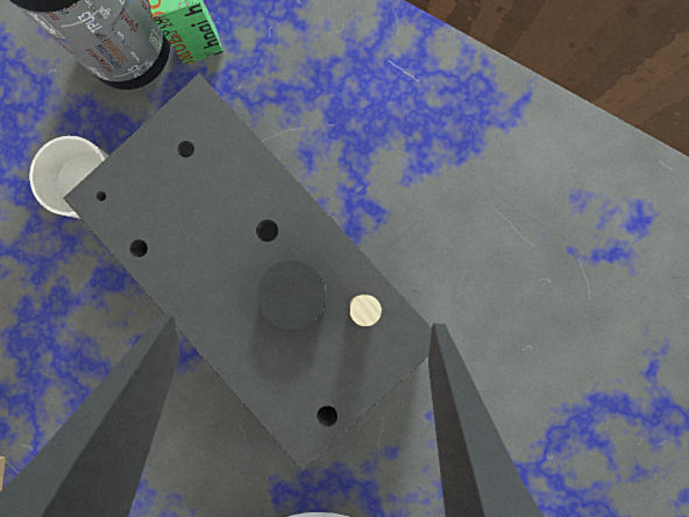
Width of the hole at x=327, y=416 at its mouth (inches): 0.4 inches
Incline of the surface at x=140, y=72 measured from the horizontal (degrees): 89°
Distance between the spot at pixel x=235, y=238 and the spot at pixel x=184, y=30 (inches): 5.4 inches
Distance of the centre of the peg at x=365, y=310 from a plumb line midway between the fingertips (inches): 0.7 inches
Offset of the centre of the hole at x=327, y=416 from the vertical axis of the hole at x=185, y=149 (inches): 6.3 inches
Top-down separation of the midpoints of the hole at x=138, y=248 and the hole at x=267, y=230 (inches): 2.7 inches
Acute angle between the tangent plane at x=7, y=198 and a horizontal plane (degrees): 0°
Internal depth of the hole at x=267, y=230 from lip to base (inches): 0.5 inches
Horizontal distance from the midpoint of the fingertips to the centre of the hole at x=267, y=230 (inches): 2.1 inches
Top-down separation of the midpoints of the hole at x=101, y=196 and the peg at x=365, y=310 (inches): 6.0 inches
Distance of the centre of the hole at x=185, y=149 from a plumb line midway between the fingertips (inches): 4.5 inches
